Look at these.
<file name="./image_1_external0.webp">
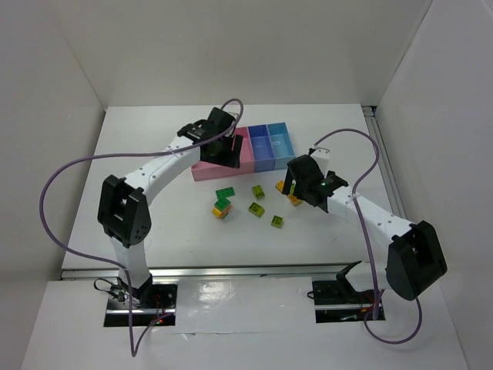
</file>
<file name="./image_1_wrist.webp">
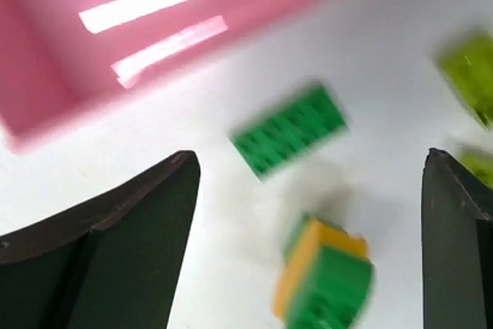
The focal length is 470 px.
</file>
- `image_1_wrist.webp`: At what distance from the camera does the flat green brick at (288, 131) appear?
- About 28.3 cm.
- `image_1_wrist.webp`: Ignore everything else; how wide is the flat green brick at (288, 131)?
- About 3.2 cm.
